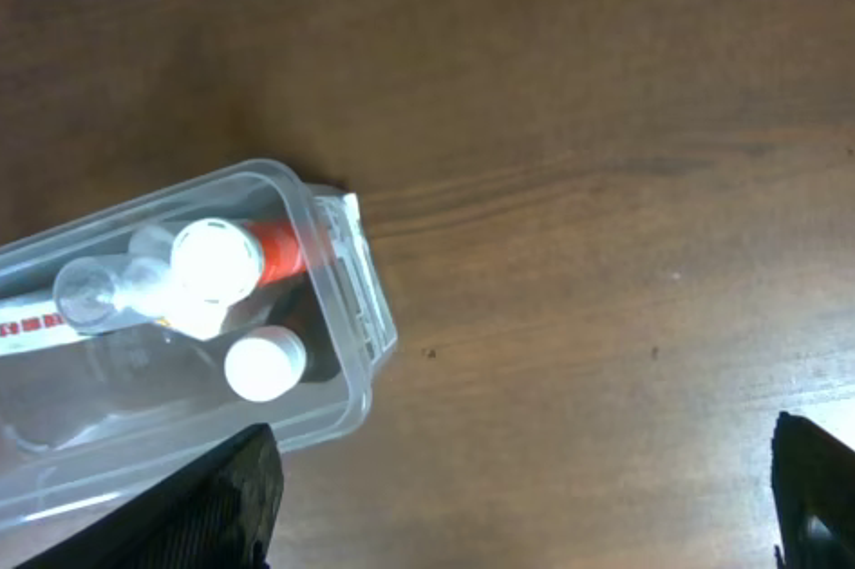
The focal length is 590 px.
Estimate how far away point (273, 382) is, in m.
0.255
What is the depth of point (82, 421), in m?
0.394
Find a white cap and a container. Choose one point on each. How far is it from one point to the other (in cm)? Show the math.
White cap: pixel (264, 363), depth ≈ 25.3 cm
Container: pixel (71, 421), depth ≈ 39.5 cm
Offset across the image ≈ 20.3 cm
Depth offset = 39.5 - 25.3 = 14.2 cm
Total distance = sqrt(offset across the image^2 + depth offset^2) = sqrt(20.3^2 + 14.2^2) = 24.8 cm
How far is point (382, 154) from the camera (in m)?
0.356
